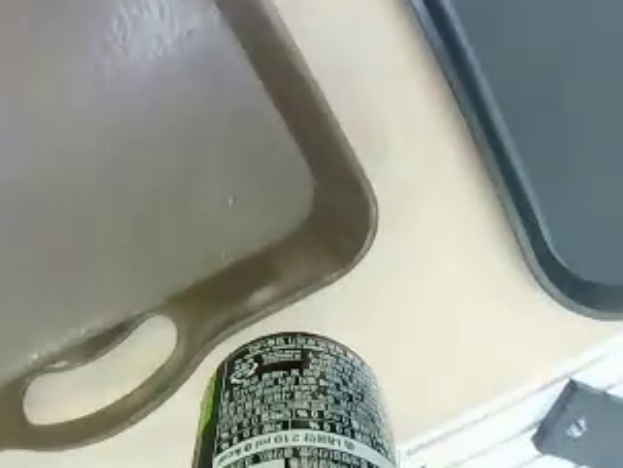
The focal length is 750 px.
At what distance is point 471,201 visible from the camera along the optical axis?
318mm

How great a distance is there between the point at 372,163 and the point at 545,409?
32.0 cm

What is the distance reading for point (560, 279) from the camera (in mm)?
328

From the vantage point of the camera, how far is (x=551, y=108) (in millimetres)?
306

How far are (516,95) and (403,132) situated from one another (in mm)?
51

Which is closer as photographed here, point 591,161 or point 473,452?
point 591,161

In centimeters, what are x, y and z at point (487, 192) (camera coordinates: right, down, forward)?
(7.6, -1.8, 31.8)

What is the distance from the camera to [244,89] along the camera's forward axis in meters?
0.290

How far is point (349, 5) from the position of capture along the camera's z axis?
28.4cm

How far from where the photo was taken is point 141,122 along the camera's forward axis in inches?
11.45

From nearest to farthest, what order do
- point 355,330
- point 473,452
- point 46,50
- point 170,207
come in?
point 46,50 < point 170,207 < point 355,330 < point 473,452

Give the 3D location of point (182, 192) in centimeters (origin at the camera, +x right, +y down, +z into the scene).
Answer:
(-5.3, -1.7, 30.3)

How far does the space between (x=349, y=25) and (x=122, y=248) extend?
0.131 m

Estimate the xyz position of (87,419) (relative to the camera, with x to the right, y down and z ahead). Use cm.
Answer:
(-9.7, 8.0, 30.7)

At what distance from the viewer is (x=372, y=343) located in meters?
0.338

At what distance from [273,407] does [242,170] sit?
0.164m

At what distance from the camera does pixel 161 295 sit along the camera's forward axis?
1.046ft

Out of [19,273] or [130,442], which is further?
[130,442]

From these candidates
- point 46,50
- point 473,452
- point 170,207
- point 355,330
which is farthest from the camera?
point 473,452

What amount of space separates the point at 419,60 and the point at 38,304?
0.193 metres

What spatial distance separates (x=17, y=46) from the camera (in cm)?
27.4

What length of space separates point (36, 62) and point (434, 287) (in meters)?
0.195

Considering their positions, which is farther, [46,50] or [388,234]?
[388,234]
